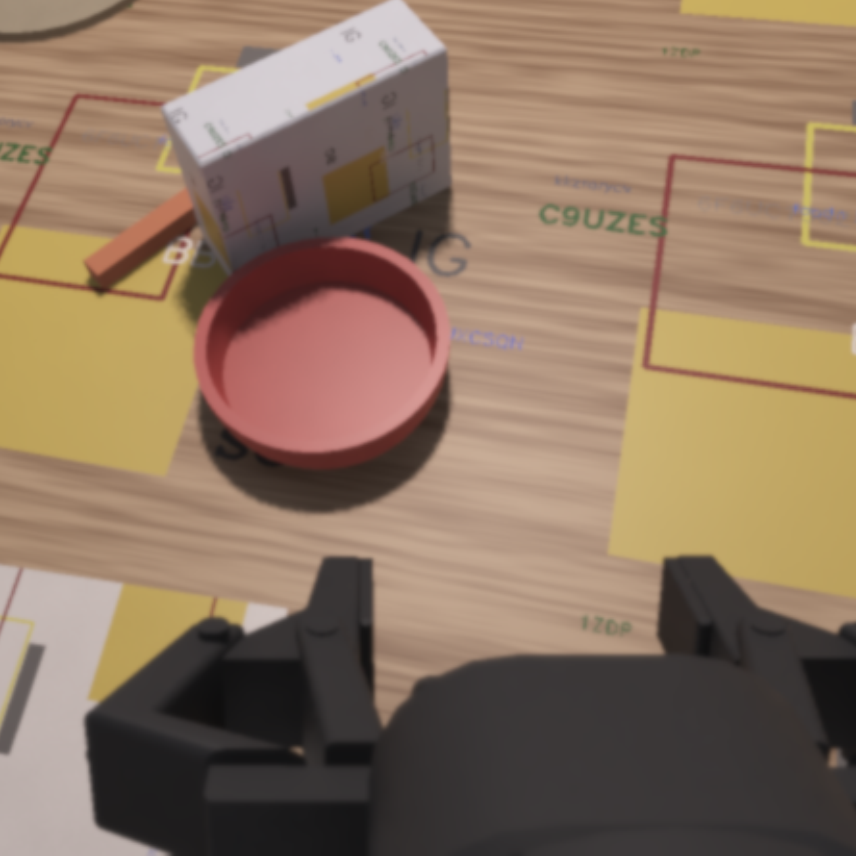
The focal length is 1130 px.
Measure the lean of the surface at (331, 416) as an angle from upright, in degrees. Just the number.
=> 90
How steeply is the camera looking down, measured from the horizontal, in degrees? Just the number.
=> 60
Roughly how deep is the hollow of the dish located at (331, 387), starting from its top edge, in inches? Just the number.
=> 0.5
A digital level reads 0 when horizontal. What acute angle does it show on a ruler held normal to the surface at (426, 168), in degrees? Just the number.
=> 0
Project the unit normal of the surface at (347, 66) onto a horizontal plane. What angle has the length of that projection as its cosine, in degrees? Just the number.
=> 90
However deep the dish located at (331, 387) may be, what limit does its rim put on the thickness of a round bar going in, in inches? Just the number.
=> 2.5
